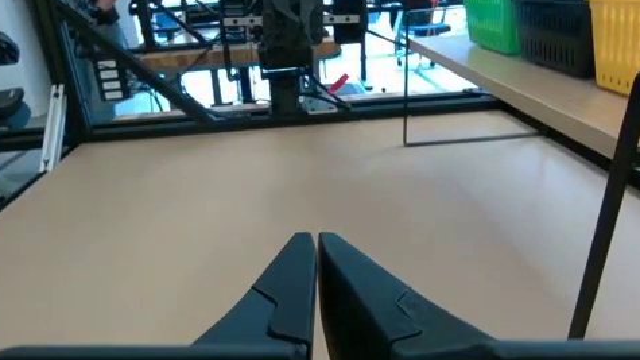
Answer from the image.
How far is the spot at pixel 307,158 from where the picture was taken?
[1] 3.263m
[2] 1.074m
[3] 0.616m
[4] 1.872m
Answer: 3
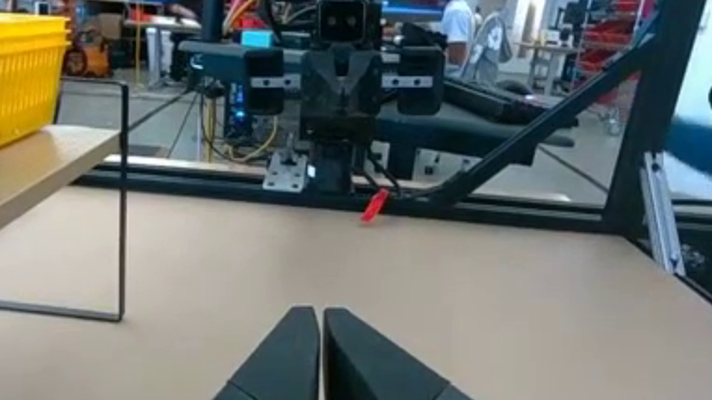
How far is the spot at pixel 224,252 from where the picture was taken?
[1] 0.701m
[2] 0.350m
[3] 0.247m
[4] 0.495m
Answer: 4
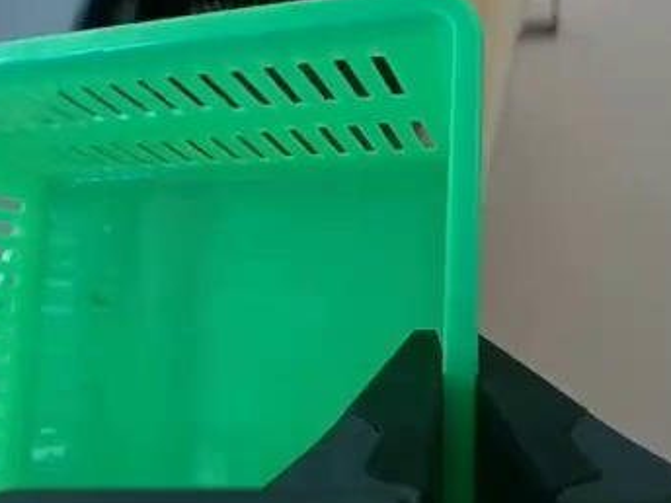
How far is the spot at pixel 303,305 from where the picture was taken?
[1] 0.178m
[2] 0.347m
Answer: 1
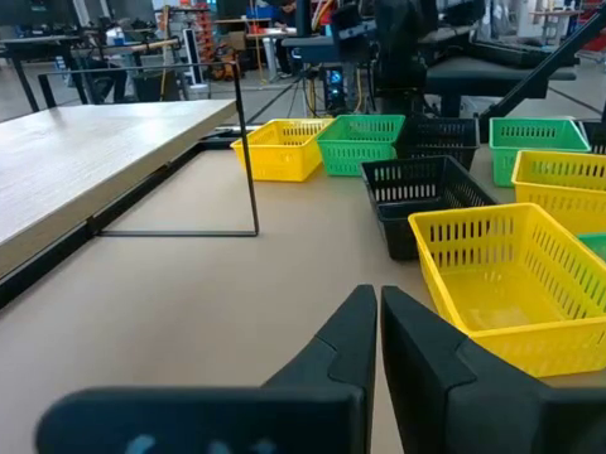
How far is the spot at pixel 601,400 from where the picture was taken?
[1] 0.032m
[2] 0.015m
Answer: 1
